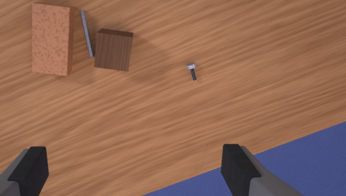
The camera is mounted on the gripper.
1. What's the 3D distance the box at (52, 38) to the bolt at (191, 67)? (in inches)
8.1 in
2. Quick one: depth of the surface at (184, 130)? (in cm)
48.2 cm
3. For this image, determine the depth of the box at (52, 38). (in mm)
371 mm
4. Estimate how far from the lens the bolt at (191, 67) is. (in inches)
16.9 in
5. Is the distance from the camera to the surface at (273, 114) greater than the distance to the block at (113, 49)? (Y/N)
Y
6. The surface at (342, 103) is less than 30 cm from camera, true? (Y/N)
N
